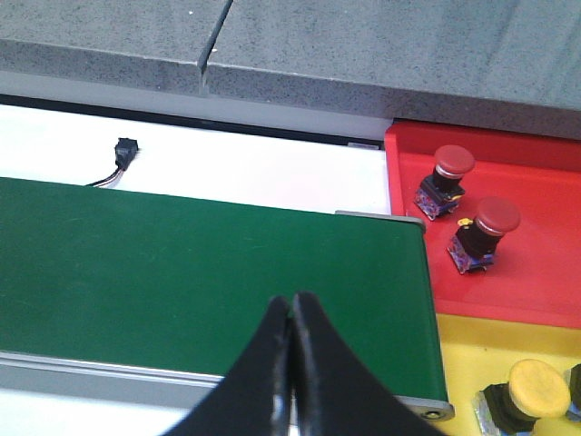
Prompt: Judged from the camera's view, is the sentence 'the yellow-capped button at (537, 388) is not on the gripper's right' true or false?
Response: false

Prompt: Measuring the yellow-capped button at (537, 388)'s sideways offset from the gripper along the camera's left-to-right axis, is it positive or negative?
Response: positive

